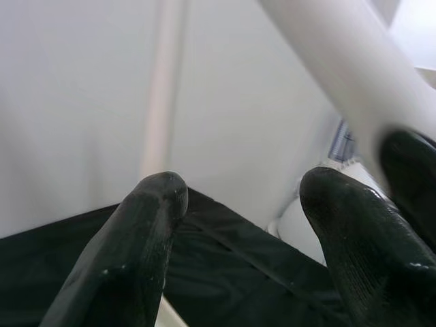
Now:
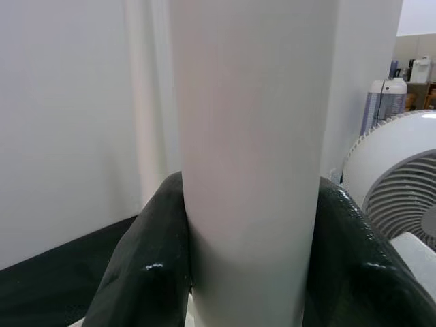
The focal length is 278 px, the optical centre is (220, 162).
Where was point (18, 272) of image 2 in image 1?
out of view
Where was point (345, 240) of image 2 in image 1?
on the gripper
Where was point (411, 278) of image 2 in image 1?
on the gripper
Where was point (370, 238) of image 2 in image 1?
on the gripper
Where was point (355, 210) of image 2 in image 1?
on the gripper
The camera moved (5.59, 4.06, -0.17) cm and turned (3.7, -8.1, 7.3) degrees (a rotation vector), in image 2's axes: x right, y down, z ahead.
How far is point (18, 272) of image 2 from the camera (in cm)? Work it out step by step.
In image 1: out of view, so can't triangulate
Estimated depth ≈ 38.1 cm
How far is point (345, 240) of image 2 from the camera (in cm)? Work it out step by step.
In image 1: it moves with the camera, so can't triangulate
Estimated depth ≈ 5.7 cm
